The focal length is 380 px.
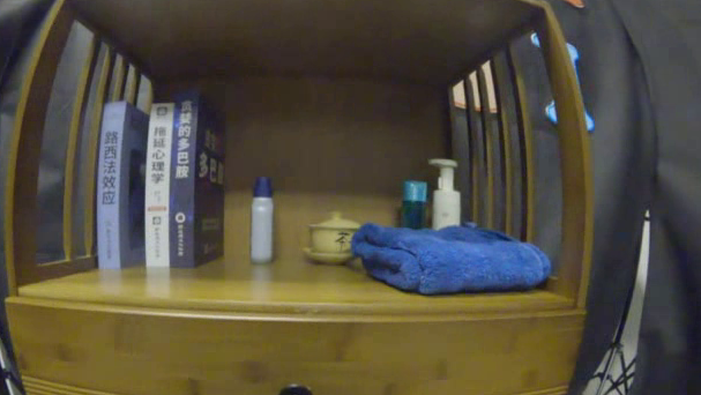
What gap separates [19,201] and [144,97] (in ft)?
1.28

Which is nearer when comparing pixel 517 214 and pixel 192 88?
pixel 517 214

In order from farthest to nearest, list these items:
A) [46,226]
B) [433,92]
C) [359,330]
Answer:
1. [433,92]
2. [46,226]
3. [359,330]

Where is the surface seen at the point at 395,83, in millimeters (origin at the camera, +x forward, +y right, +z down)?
(687, 88, -250)

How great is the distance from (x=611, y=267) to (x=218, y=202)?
90.2 centimetres

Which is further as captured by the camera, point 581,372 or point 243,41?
point 581,372

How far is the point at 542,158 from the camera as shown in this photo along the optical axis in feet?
2.45

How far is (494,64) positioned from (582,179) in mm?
271

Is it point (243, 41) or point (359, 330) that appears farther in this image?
point (243, 41)

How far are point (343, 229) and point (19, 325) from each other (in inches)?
16.40

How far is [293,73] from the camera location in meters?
0.64

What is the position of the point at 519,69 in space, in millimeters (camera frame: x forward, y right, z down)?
(451, 228, -209)

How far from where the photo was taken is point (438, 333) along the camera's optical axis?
0.880ft

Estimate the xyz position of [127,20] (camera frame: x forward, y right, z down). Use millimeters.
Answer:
(379, -268, -288)

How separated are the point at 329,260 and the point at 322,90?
1.173ft

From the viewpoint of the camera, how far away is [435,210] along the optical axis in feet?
1.94

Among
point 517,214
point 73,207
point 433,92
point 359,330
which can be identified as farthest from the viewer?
point 433,92

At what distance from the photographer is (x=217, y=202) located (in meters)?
0.56

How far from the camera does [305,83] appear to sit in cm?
66.1

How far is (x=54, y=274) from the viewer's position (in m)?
0.30

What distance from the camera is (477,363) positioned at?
10.63 inches

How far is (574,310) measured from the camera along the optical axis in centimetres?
30.0

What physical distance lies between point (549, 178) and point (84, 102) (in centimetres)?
83.4
